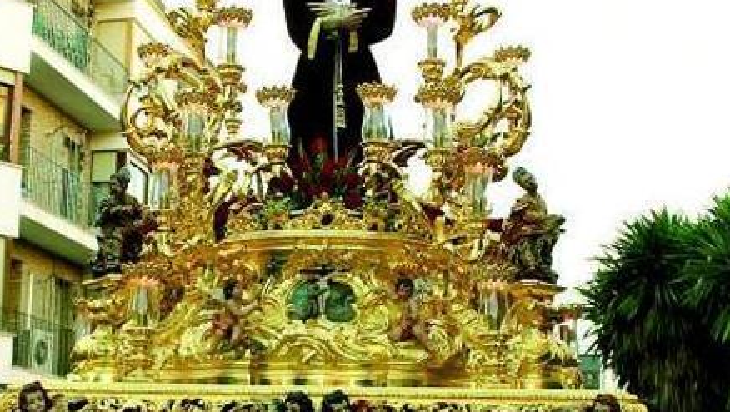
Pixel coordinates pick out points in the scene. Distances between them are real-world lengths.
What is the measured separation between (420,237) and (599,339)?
42.4 feet

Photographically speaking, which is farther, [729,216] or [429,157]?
[729,216]

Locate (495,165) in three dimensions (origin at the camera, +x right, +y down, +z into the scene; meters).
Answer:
(0.75, -0.23, 7.81)

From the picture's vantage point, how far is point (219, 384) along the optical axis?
270 inches

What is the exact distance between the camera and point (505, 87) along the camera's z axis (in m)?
7.98

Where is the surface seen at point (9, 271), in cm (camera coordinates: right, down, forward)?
(-581, 106, 2176)

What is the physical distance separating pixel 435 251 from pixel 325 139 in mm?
1385

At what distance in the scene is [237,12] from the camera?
8.31 m

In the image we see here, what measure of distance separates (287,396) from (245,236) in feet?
4.48

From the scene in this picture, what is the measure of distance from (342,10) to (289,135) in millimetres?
935

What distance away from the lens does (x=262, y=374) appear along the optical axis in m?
7.05

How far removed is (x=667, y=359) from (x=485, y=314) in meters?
12.6

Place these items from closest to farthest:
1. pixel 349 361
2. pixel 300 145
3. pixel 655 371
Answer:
pixel 349 361 < pixel 300 145 < pixel 655 371

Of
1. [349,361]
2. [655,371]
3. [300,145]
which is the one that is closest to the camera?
[349,361]

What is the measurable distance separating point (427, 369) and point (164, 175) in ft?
6.74

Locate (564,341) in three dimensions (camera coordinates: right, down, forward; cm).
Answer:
(111, 75, 755)

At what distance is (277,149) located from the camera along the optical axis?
799 cm

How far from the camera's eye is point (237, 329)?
710cm

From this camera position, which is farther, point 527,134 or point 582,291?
point 582,291

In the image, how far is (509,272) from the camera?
7.44 m

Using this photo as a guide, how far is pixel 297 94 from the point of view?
872 cm

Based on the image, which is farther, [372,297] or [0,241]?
[0,241]

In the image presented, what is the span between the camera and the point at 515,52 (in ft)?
26.3
